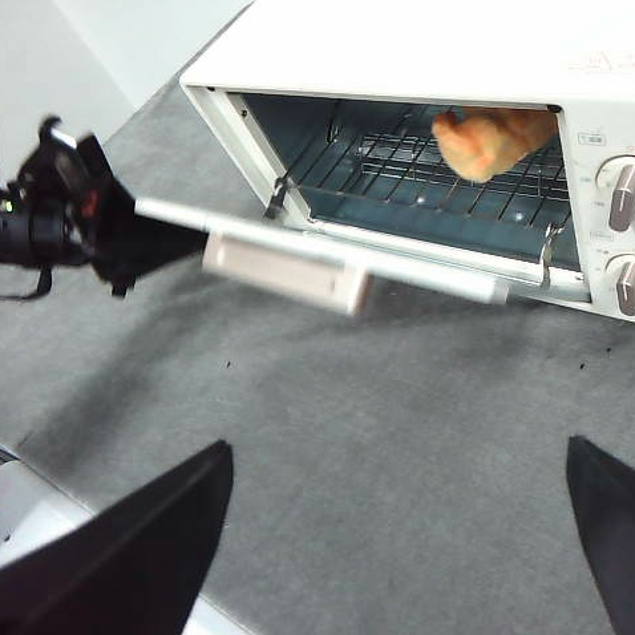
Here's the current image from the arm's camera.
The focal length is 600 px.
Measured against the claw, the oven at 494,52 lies right.
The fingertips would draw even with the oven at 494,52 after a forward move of 0.25 metres.
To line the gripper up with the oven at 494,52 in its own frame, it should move 0.05 metres right and 0.09 metres up.
